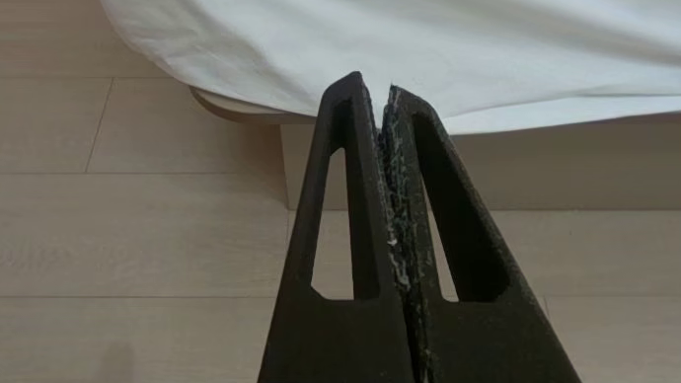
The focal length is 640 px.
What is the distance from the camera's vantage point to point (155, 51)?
593mm

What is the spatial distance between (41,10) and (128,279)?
1.931 ft

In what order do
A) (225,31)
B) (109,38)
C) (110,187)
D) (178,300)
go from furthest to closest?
1. (109,38)
2. (110,187)
3. (178,300)
4. (225,31)

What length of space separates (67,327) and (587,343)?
2.093ft

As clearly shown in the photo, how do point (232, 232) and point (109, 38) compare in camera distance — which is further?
point (109, 38)

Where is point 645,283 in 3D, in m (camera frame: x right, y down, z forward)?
(0.394, 0.118, 0.840)

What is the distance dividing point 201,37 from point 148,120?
46.1 centimetres

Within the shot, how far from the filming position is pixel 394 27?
0.55 meters

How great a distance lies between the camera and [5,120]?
983mm

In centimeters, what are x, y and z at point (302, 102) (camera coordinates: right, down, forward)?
(-3.4, -8.2, 57.6)

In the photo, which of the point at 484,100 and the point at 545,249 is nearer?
the point at 484,100

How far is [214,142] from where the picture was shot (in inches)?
37.85

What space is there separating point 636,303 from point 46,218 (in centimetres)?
79.1

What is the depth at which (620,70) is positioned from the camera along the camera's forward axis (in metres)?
0.58

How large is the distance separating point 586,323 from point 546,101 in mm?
345

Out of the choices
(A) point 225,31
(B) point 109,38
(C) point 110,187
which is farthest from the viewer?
(B) point 109,38

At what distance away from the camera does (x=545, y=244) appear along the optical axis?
2.858ft

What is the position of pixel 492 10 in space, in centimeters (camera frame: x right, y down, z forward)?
(13.0, -15.5, 53.6)

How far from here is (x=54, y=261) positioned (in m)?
0.85

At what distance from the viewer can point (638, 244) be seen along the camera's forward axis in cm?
87.4

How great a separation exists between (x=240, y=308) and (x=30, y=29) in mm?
665

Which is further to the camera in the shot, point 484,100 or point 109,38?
point 109,38

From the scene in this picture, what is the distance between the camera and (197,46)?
569 millimetres
